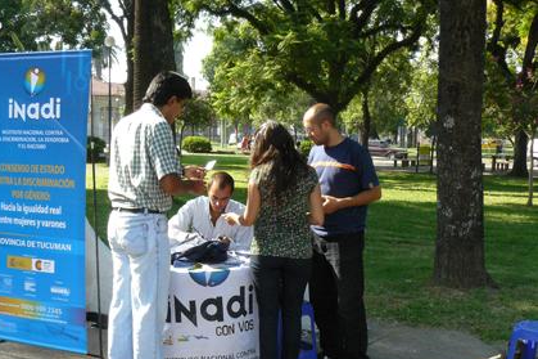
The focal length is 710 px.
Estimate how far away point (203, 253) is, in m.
4.85
